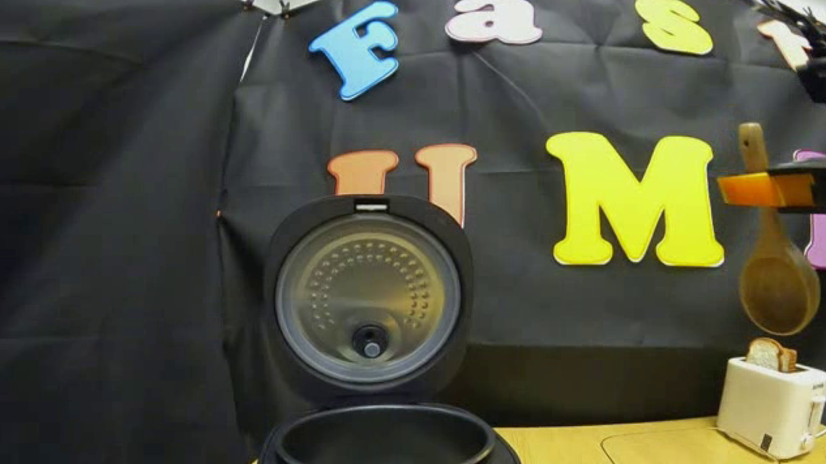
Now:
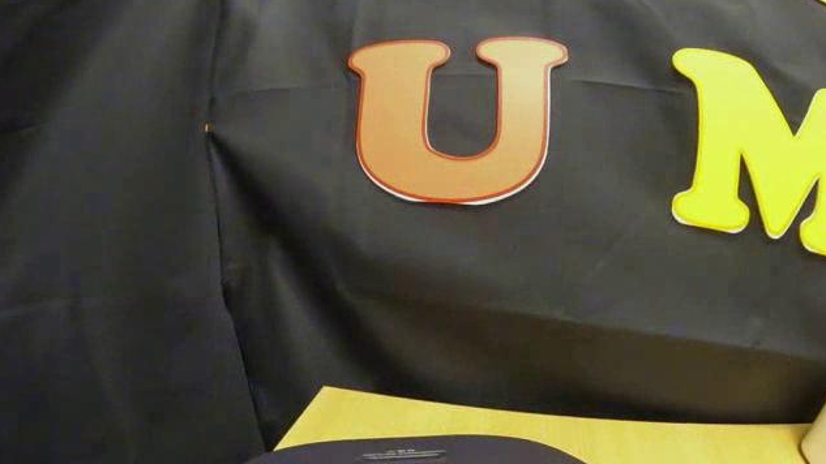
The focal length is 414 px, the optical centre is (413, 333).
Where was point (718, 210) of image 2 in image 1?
[588, 250]
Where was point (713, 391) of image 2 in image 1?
[622, 392]
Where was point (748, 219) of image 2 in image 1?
[612, 252]
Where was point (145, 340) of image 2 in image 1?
[154, 378]
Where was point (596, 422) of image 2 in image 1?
[527, 430]
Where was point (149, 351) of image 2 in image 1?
[156, 388]
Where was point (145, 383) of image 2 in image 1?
[149, 417]
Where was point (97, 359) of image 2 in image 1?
[110, 389]
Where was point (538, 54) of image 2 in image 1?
[457, 156]
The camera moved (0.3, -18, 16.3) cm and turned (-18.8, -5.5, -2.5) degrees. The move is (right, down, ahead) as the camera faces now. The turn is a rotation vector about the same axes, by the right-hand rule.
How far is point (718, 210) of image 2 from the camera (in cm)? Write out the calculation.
Same point in image 1: (588, 250)
Lens distortion: too large to triangulate
Estimated depth ≈ 38.7 cm
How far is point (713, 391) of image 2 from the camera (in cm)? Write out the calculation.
Same point in image 1: (622, 392)
Lens distortion: too large to triangulate
Estimated depth ≈ 49.9 cm
